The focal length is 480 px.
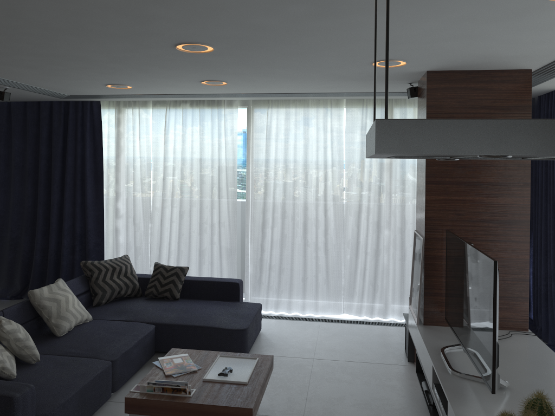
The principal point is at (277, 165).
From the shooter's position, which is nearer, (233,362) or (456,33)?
(456,33)

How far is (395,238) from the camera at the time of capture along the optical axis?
5.56 metres

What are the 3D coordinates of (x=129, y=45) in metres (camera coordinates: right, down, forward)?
(-0.97, -0.79, 3.14)

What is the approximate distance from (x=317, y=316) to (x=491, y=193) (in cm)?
271

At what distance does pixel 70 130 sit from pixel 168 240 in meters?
1.86

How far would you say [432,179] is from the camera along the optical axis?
384 cm

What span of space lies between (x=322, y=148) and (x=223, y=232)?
1.58 metres

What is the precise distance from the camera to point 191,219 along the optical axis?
5.92m

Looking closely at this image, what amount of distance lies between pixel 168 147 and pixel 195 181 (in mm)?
544

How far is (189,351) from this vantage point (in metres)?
3.66

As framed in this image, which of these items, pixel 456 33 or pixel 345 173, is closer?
pixel 456 33

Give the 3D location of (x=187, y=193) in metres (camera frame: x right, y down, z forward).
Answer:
(-1.12, 0.35, 5.97)

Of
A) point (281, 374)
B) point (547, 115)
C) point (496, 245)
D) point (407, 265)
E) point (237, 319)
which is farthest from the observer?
point (407, 265)

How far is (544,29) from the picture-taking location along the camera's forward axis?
2662mm

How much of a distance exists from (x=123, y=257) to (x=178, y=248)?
0.76m

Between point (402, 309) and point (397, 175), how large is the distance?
154 centimetres

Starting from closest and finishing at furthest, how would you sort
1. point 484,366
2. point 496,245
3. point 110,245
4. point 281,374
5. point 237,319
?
1. point 484,366
2. point 496,245
3. point 281,374
4. point 237,319
5. point 110,245

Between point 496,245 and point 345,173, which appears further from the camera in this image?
point 345,173

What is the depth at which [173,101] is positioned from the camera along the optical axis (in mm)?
5999

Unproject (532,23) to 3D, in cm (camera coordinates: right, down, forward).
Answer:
(136, -76, 254)

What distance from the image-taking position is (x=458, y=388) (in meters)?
2.76

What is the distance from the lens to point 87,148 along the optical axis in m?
6.03
